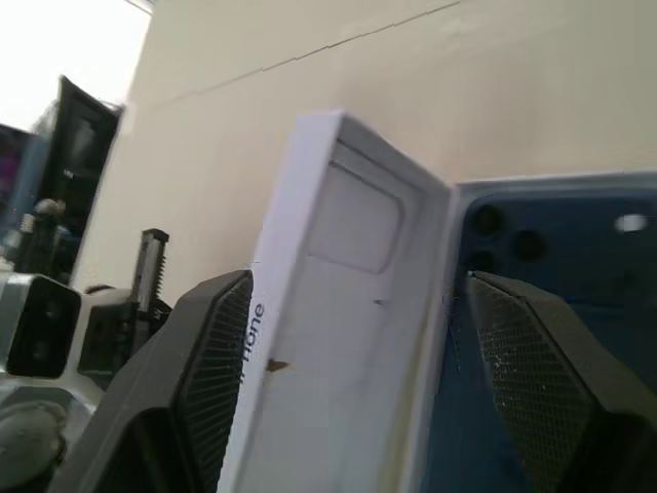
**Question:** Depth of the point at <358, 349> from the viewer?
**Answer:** 0.18 m

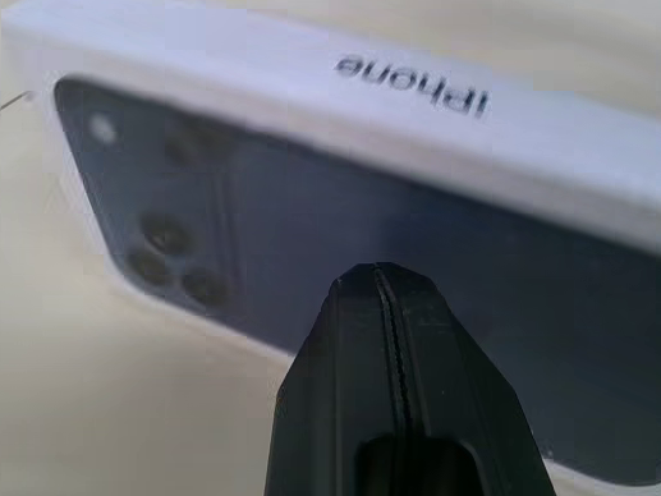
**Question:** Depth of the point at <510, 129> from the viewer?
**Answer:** 0.08 m

